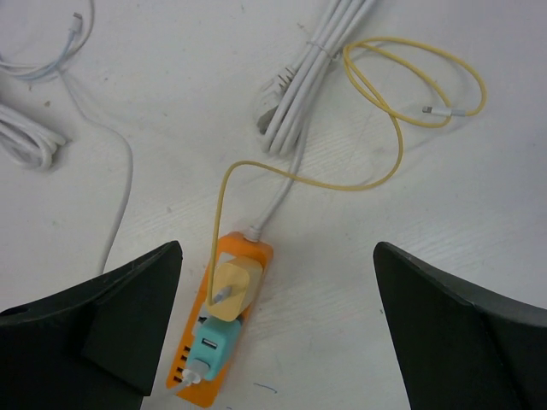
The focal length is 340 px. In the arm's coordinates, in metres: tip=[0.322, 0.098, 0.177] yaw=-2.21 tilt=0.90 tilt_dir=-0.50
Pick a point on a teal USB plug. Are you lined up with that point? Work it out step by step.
Teal USB plug: pixel (215, 339)
Going straight down, the gripper lands at: (310, 230)
Error right in the image ~ -0.066 m
Error up in the image ~ -0.079 m
Image right, in the arm's axes = (cos(yaw), sin(yaw)) = (cos(-2.21), sin(-2.21)) = (-0.597, -0.803)
Image up, in the arm's axes = (-sin(yaw), cos(yaw)) = (0.803, -0.597)
Move = error right * image right + error up * image up = -0.066 * (-0.597, -0.803) + (-0.079) * (0.803, -0.597) = (-0.024, 0.100) m
New position = tip + move = (0.322, 0.098) + (-0.024, 0.100) = (0.298, 0.198) m
Distance to move = sqrt((-0.024)**2 + 0.100**2) = 0.103 m
Lined up (within 0.02 m)? 0.103 >= 0.02, so no
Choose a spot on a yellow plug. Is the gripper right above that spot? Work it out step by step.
Yellow plug: pixel (240, 273)
Going straight down, the gripper lands at: (310, 230)
Error right in the image ~ -0.046 m
Error up in the image ~ -0.028 m
Image right, in the arm's axes = (cos(yaw), sin(yaw)) = (cos(-2.21), sin(-2.21)) = (-0.597, -0.803)
Image up, in the arm's axes = (-sin(yaw), cos(yaw)) = (0.803, -0.597)
Move = error right * image right + error up * image up = -0.046 * (-0.597, -0.803) + (-0.028) * (0.803, -0.597) = (0.005, 0.054) m
New position = tip + move = (0.322, 0.098) + (0.005, 0.054) = (0.327, 0.152) m
Distance to move = sqrt(0.005**2 + 0.054**2) = 0.054 m
Lined up (within 0.02 m)? 0.054 >= 0.02, so no
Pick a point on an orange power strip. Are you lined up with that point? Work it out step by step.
Orange power strip: pixel (202, 395)
Going straight down, the gripper lands at: (310, 230)
Error right in the image ~ -0.096 m
Error up in the image ~ -0.147 m
Image right, in the arm's axes = (cos(yaw), sin(yaw)) = (cos(-2.21), sin(-2.21)) = (-0.597, -0.803)
Image up, in the arm's axes = (-sin(yaw), cos(yaw)) = (0.803, -0.597)
Move = error right * image right + error up * image up = -0.096 * (-0.597, -0.803) + (-0.147) * (0.803, -0.597) = (-0.061, 0.165) m
New position = tip + move = (0.322, 0.098) + (-0.061, 0.165) = (0.261, 0.263) m
Distance to move = sqrt((-0.061)**2 + 0.165**2) = 0.176 m
Lined up (within 0.02 m)? 0.176 >= 0.02, so no
